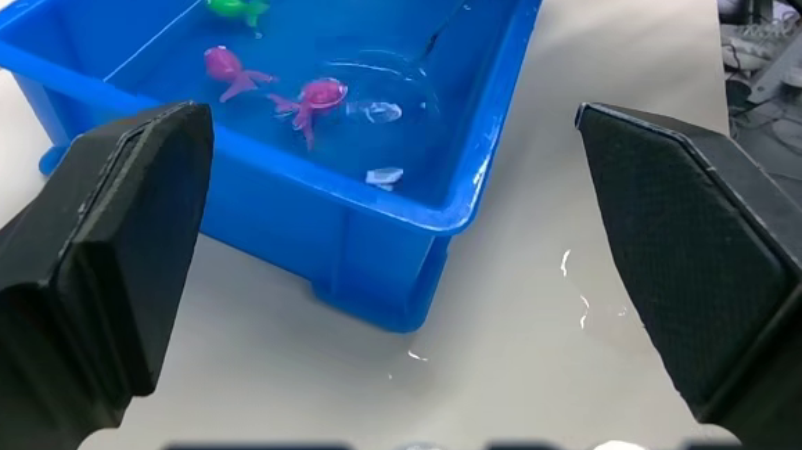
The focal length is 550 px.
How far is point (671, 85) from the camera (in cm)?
34.6
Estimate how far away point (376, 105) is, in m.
0.28
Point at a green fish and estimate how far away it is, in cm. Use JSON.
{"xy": [225, 4], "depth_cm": 30.1}
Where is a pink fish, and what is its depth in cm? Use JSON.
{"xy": [323, 94], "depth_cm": 26.6}
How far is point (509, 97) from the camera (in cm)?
21.5
